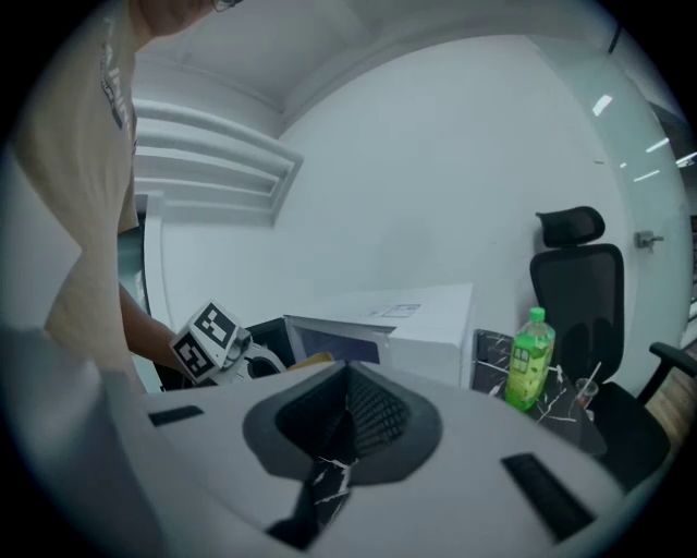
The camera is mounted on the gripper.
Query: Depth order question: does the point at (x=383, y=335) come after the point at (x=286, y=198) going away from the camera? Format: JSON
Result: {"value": false}
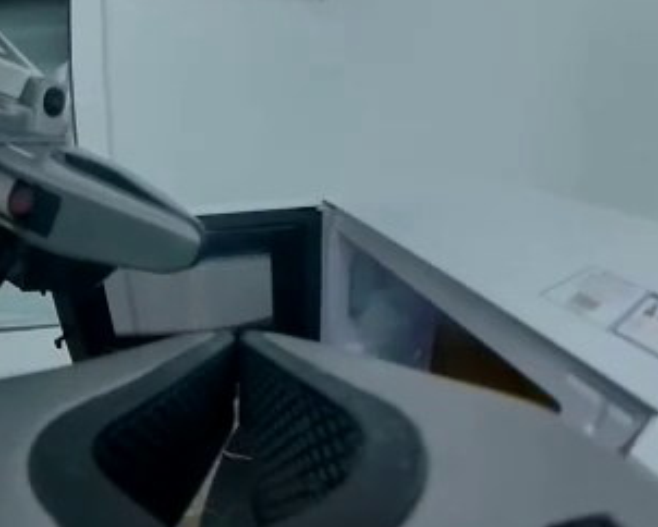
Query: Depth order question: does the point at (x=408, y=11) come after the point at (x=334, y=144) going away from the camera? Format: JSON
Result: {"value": false}
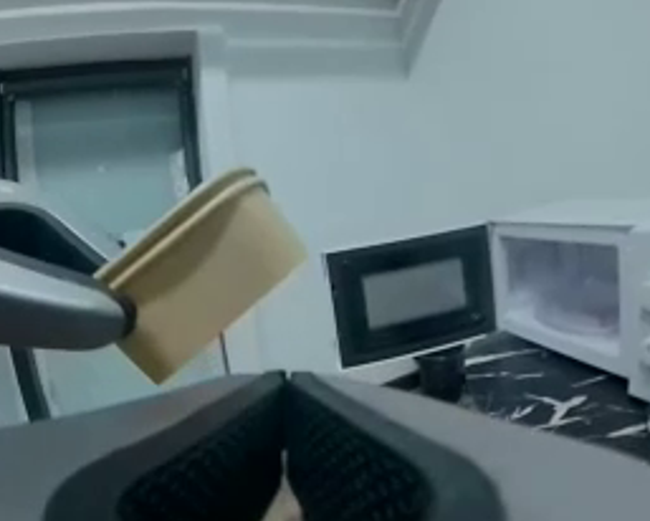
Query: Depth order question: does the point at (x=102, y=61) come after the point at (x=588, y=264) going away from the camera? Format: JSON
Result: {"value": true}
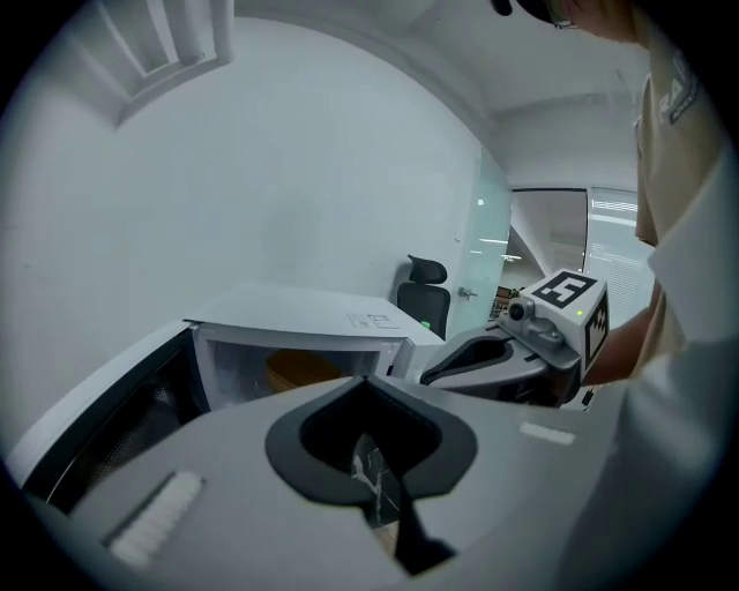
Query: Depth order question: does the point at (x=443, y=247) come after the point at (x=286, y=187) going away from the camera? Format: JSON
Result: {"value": true}
